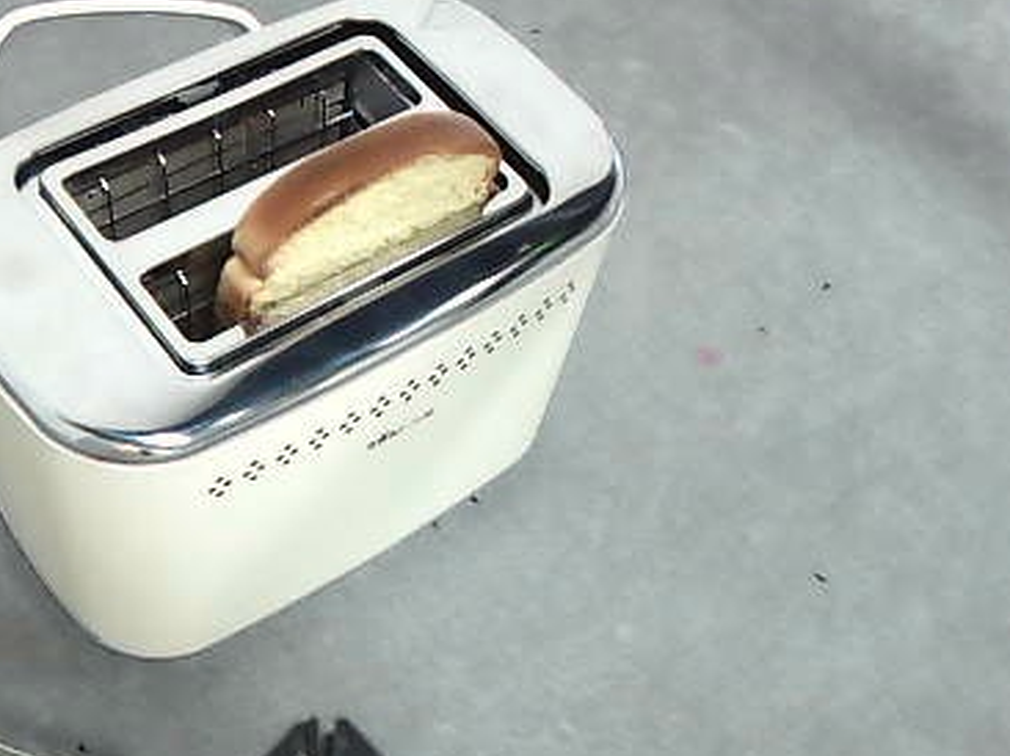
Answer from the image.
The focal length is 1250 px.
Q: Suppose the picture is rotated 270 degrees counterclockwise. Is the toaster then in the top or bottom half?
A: top
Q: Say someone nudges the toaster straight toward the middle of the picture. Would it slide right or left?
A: right
